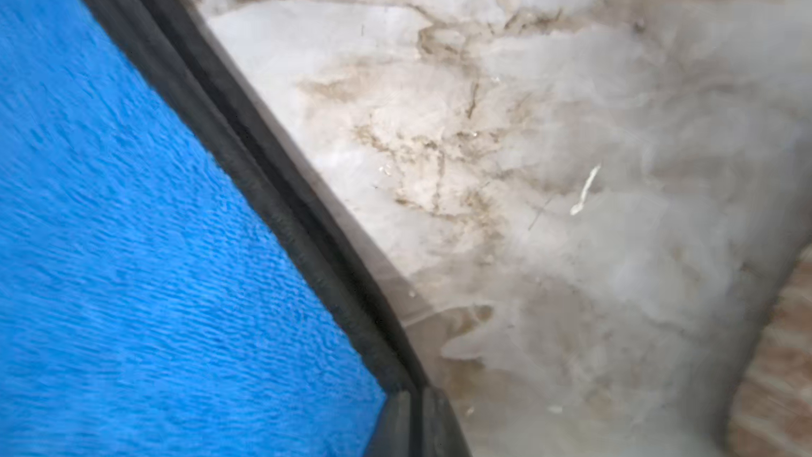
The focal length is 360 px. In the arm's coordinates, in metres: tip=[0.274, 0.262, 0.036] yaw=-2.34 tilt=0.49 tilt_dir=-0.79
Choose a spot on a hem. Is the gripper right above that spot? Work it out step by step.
Hem: pixel (255, 151)
Going straight down, the gripper lands at: (419, 408)
Offset right in the picture ≈ -0.051 m
Offset up in the picture ≈ 0.065 m
Picture right, in the arm's axes = (cos(yaw), sin(yaw)) = (cos(-2.34), sin(-2.34)) = (-0.696, -0.718)
Picture up, in the arm's axes = (-sin(yaw), cos(yaw)) = (0.718, -0.696)
Move = offset right × picture right + offset up × picture up = -0.051 × (-0.696, -0.718) + 0.065 × (0.718, -0.696) = (0.082, -0.009) m
Goal = tip + move = (0.274, 0.262) + (0.082, -0.009) = (0.356, 0.253) m
Length of the move = √(0.082² + (-0.009)²) = 0.082 m
Lined up (within 0.02 m)? 0.082 ≥ 0.02, so no
